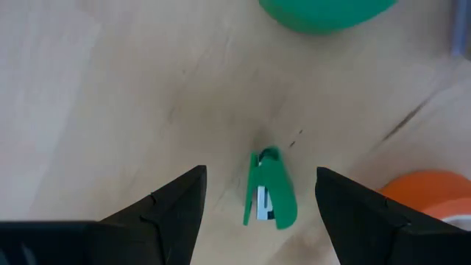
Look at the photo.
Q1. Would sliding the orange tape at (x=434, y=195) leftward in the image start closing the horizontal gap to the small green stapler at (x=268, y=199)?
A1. yes

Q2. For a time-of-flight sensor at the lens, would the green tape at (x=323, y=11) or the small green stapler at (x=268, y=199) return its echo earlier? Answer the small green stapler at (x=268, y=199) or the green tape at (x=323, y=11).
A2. the green tape

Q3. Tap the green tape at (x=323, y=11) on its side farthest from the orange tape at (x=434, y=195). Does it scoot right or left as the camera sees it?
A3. right

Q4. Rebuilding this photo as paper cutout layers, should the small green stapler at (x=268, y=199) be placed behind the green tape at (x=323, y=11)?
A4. yes

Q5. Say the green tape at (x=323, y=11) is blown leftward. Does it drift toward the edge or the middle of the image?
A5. the middle

